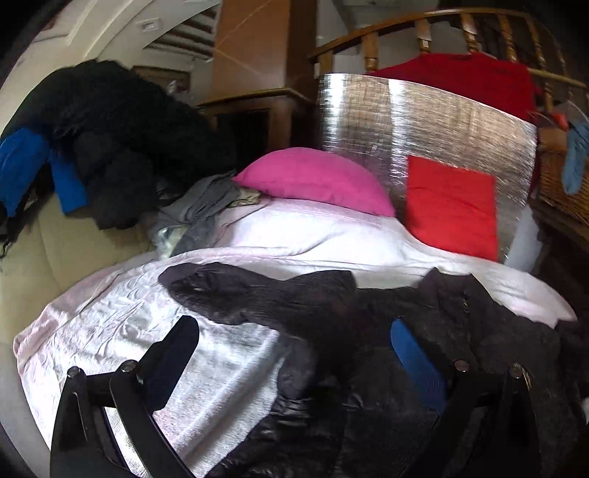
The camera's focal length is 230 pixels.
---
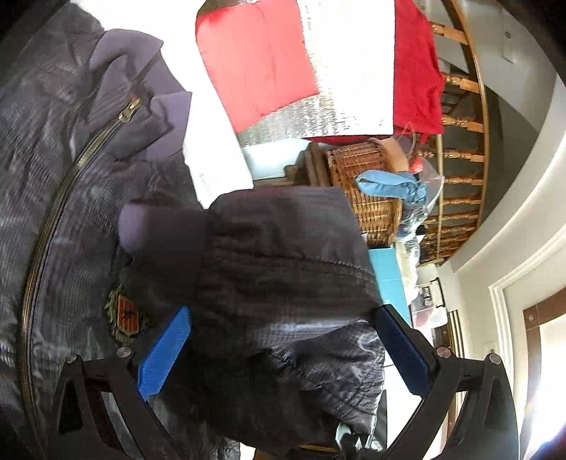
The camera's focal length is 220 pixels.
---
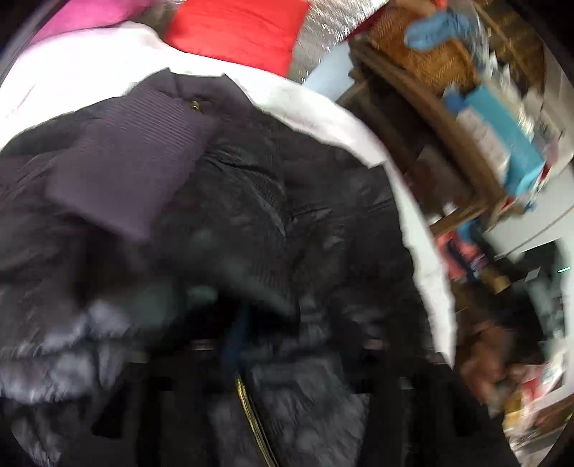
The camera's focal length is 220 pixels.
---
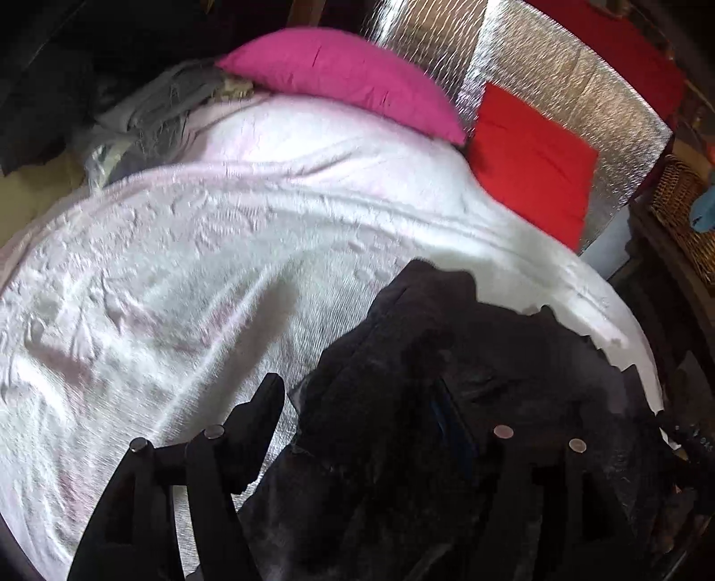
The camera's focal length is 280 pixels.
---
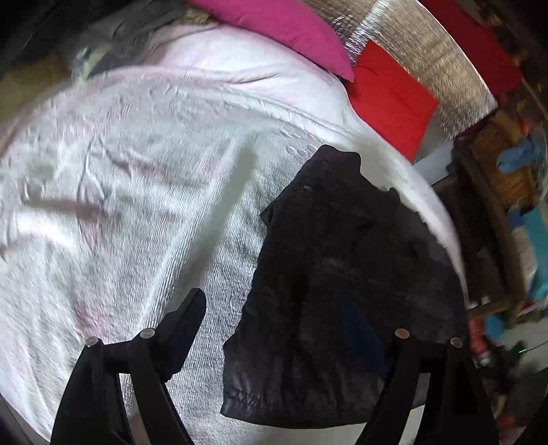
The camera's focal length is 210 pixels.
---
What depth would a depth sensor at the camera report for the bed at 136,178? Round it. 7 in
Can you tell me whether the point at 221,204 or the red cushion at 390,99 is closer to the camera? the point at 221,204
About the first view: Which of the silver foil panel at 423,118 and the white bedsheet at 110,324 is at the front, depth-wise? the white bedsheet
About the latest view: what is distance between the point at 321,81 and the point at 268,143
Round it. 12 in
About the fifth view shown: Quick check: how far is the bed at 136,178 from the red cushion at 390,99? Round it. 36 in
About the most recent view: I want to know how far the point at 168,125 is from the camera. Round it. 9 in
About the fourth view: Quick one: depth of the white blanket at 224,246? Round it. 9 in
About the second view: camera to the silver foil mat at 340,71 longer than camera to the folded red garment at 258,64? yes
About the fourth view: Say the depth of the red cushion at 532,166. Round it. 22 in
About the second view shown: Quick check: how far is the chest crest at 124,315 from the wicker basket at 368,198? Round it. 27 in
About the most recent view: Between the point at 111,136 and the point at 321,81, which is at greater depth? the point at 321,81
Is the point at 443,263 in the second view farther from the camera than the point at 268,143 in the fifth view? yes
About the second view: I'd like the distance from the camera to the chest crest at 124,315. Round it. 5 in
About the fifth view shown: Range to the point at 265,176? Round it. 10 in
